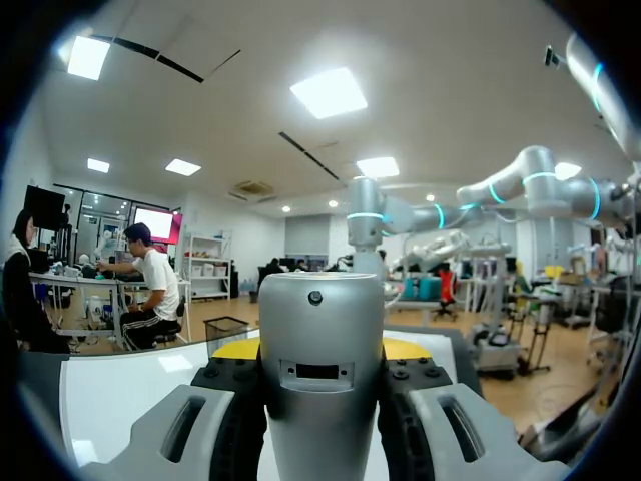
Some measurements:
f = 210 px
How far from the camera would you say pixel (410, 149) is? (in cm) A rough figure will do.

It's 263 cm away.

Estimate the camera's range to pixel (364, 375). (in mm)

Pixel (364, 375) sits about 70 mm away.

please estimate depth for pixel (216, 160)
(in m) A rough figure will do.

Roughly 3.04 m from the viewpoint.

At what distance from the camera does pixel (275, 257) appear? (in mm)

That's 6291 mm.

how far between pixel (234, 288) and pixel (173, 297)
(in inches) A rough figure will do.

I'd say 157 in.

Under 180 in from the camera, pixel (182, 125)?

Yes.

